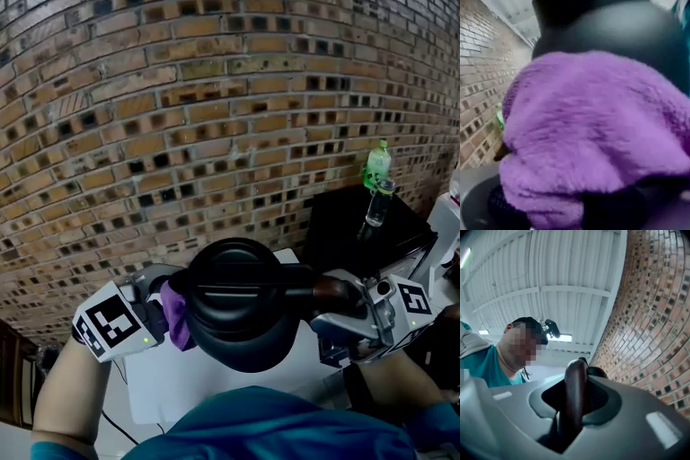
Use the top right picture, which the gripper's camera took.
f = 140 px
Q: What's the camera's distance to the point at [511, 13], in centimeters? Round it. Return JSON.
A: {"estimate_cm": 237}
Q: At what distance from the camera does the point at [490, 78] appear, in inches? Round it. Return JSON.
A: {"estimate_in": 35}
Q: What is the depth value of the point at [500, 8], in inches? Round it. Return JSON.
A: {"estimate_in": 77}
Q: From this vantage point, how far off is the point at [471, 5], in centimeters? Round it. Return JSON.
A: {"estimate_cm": 76}
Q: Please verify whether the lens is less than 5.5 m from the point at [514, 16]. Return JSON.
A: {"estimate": true}
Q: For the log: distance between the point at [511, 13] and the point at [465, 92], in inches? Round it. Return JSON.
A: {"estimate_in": 118}
